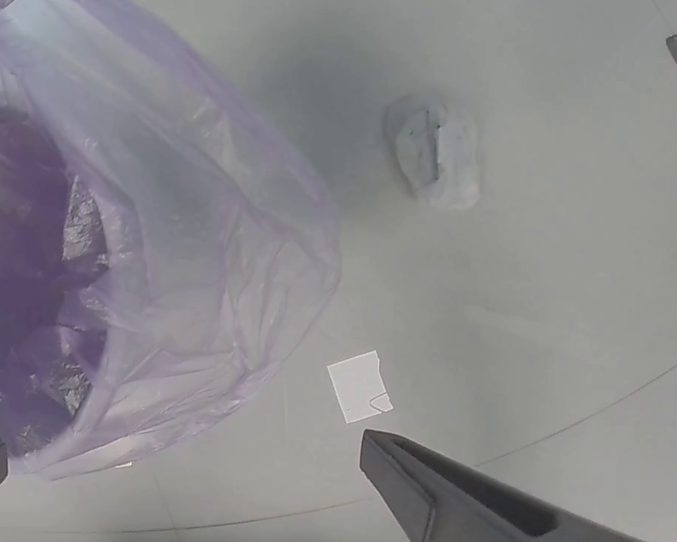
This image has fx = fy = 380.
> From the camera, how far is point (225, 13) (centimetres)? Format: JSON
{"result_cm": 37.0}
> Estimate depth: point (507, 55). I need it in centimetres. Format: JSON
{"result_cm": 37.5}
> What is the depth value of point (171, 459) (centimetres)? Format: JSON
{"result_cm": 38.1}
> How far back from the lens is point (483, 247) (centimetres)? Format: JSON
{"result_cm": 38.0}
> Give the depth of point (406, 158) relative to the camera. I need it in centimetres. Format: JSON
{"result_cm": 33.7}
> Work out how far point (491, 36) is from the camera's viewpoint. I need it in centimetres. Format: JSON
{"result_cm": 37.4}
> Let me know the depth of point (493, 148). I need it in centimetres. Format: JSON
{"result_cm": 37.8}
